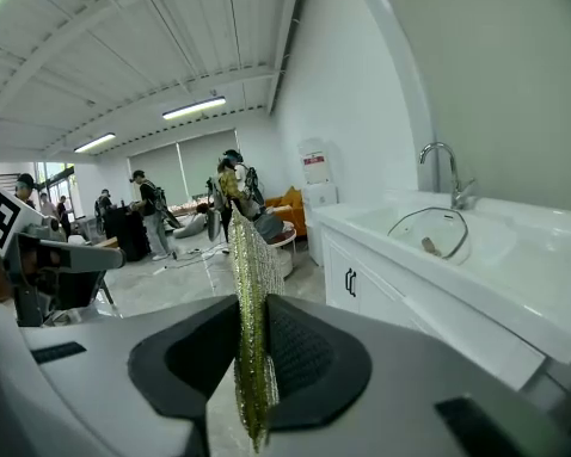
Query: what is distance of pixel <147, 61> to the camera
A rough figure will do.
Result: Maybe 136 cm.
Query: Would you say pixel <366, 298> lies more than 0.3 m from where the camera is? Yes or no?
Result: yes
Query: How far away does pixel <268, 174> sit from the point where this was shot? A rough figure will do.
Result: The depth is 413 cm.
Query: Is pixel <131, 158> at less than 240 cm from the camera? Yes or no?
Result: no
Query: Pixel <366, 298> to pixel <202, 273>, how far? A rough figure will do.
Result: ~208 cm
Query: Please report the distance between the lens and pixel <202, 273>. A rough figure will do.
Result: Estimated at 219 cm.
